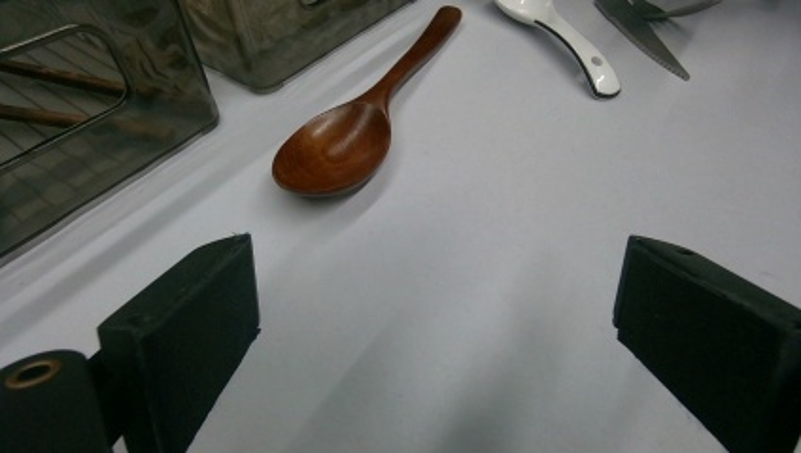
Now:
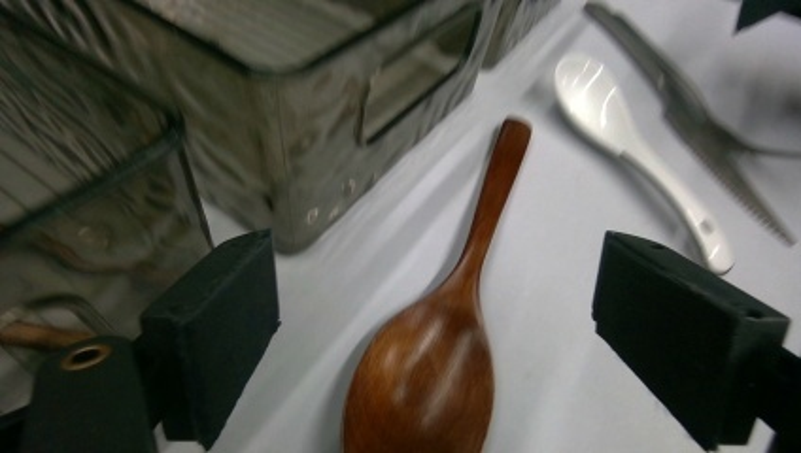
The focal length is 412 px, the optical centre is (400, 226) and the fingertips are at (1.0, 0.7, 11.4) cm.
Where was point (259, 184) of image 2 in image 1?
[230, 27]
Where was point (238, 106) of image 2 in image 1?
out of view
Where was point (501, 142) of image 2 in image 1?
[435, 21]
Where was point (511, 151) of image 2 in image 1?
[440, 26]
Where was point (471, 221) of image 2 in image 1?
[394, 64]
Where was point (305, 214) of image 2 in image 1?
[267, 55]
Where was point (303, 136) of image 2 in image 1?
out of view
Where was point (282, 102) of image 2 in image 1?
out of view
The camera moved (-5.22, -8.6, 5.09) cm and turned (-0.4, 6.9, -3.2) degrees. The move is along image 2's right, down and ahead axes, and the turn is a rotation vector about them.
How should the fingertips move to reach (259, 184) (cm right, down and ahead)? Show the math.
Match in image 1: (230, 27)
Lens distortion: small
Without the rotation = (230, 27) rotated by (0.4, -6.9, 3.2) degrees = (180, 0)
Shift in y = 0 - 184 = -184 px
Pixels from centre = 0 - 226 = -226 px
Depth = (focal length * move down - pixels from centre * move ahead) / shift = (412 * (-8.6) - (-226) * 5.09) / (-184) = (-3543.2 - (-1150.34)) / (-184) = -2392.86 / (-184) = 13.0 cm
Right of the camera = (x - centre x) * depth / focal length = (259 - 400) * 13.0 / 412 = -4.4 cm
Down from the camera = (y - centre y) * depth / focal length = (184 - 226) * 13.0 / 412 = -1.3 cm
From the fingertips = (right, down, depth) - fingertips = (-4.4, -1.3, 13.0) - (1.0, 0.7, 11.4) = (-5.4, -2.0, 1.6) cm
Between the fingers? no
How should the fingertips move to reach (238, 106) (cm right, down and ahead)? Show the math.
Match in image 1: out of view, so can't triangulate
Depth by eye ~ 10.4 cm
Right of the camera = (x - centre x) * depth / focal length = (238 - 400) * 10.4 / 412 = -4.1 cm
Down from the camera = (y - centre y) * depth / focal length = (106 - 226) * 10.4 / 412 = -3.0 cm
From the fingertips = (right, down, depth) - fingertips = (-4.1, -3.0, 10.4) - (1.0, 0.7, 11.4) = (-5.1, -3.7, -1.0) cm
Between the fingers? no
